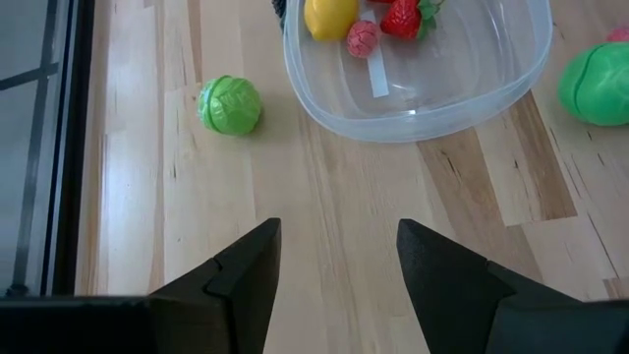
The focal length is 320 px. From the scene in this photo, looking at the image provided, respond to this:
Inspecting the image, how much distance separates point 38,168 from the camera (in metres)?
0.32

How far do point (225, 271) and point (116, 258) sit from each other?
0.27 metres

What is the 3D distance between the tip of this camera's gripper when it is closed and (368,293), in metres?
0.12

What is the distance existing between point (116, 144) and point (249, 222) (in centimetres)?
17.3

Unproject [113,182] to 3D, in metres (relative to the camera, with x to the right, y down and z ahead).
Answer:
(-0.195, 0.002, 0.302)

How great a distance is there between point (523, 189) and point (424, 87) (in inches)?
4.02

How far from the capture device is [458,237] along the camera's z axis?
21.1 centimetres

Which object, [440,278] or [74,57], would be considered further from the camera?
[74,57]

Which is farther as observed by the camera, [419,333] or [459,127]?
[459,127]

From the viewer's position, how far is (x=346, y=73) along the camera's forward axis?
10.55 inches

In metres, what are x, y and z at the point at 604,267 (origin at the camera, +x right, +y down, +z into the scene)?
(0.170, 0.052, 0.186)

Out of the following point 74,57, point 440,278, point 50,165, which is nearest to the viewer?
point 440,278

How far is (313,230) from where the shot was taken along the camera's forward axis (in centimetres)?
23.9

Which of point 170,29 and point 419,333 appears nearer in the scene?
point 419,333

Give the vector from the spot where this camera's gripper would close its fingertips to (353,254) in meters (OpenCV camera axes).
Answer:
(0.016, 0.033, 0.117)

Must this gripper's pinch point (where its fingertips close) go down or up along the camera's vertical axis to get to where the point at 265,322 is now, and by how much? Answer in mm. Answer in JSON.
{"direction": "down", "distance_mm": 19}

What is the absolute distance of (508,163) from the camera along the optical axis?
216 mm

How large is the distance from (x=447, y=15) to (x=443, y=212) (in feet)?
0.54

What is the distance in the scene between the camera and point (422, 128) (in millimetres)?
237

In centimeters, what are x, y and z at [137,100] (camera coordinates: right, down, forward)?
(-18.4, -8.1, 32.3)

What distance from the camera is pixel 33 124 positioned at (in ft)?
1.12

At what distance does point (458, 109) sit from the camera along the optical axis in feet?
0.76

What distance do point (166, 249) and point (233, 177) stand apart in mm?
83

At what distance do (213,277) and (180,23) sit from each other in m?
0.35

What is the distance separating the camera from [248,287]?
0.221 feet

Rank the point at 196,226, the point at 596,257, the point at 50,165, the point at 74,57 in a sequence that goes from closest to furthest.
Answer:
the point at 596,257 < the point at 196,226 < the point at 50,165 < the point at 74,57

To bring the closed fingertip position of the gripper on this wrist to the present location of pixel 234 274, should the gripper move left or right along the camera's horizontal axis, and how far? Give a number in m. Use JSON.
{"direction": "left", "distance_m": 0.028}
